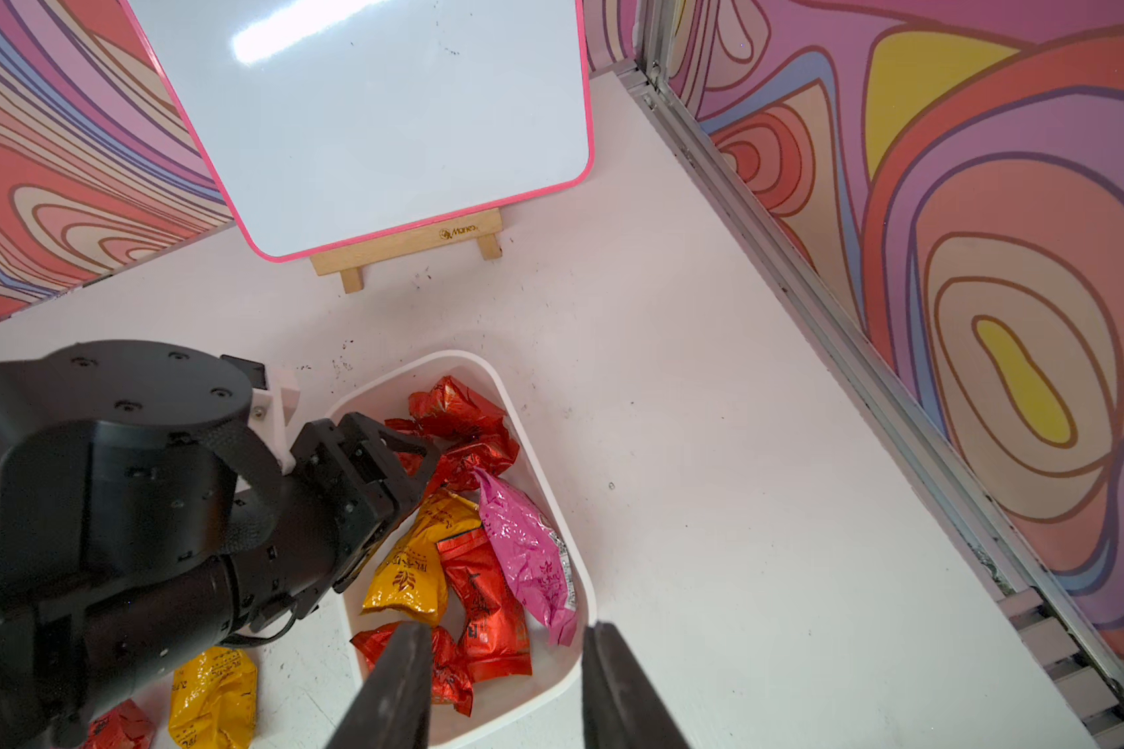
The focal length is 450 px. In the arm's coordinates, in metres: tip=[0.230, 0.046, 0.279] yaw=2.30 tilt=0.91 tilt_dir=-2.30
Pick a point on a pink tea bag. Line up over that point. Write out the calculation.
Pink tea bag: pixel (529, 547)
Going straight down, the gripper lands at: (568, 629)
Gap right in the picture ~ -0.026 m
Gap up in the picture ~ 0.050 m
Picture right, in the arm's axes = (cos(yaw), sin(yaw)) = (cos(2.30), sin(2.30)) = (-0.666, 0.746)
Picture up, in the arm's axes = (-sin(yaw), cos(yaw)) = (-0.746, -0.666)
Move = gap right * picture right + gap up * picture up = -0.026 * (-0.666, 0.746) + 0.050 * (-0.746, -0.666) = (-0.020, -0.053) m
Goal = tip + move = (0.230, 0.046) + (-0.020, -0.053) = (0.210, -0.007) m
Distance to move = sqrt((-0.020)**2 + (-0.053)**2) = 0.057 m
Lined up to begin with (within 0.02 m)? 0.057 >= 0.02, so no
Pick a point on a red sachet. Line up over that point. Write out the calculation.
Red sachet: pixel (493, 646)
Going straight down, the gripper lands at: (568, 629)
Gap right in the picture ~ -0.056 m
Gap up in the picture ~ -0.012 m
Picture right, in the arm's axes = (cos(yaw), sin(yaw)) = (cos(2.30), sin(2.30)) = (-0.666, 0.746)
Picture up, in the arm's axes = (-sin(yaw), cos(yaw)) = (-0.746, -0.666)
Move = gap right * picture right + gap up * picture up = -0.056 * (-0.666, 0.746) + (-0.012) * (-0.746, -0.666) = (0.046, -0.034) m
Goal = tip + move = (0.230, 0.046) + (0.046, -0.034) = (0.276, 0.012) m
Distance to move = sqrt(0.046**2 + (-0.034)**2) = 0.057 m
Lined up to begin with (within 0.02 m)? 0.057 >= 0.02, so no
